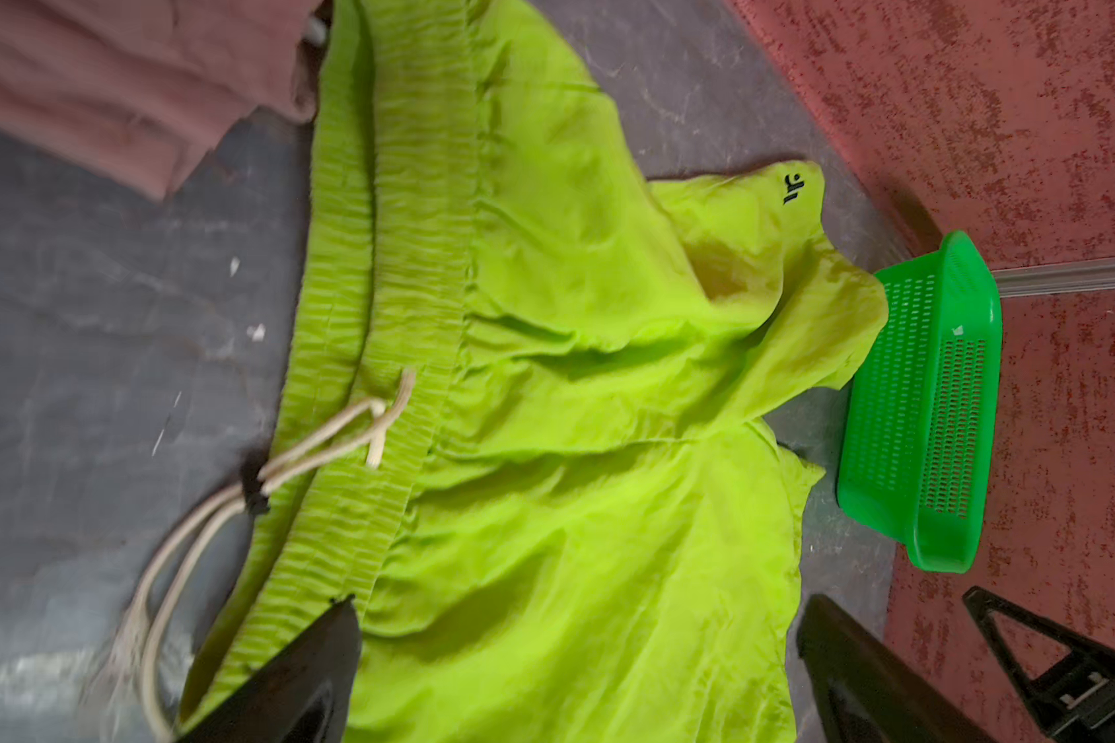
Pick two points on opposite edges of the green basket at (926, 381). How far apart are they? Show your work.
Real size ≈ 32.1 cm
Opposite edges: (905, 544), (943, 241)
Size in the image = √((943 - 905)² + (544 - 241)²) = 305 px
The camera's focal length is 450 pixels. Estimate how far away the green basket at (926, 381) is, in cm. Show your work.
Depth = focal length × real size / size in the image = 450 × 32.1 / 305 = 47.4 cm
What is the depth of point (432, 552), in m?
0.250
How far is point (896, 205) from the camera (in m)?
0.648
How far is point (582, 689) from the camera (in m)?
0.302
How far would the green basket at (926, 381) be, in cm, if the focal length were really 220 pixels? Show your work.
Depth = focal length × real size / size in the image = 220 × 32.1 / 305 = 23.2 cm
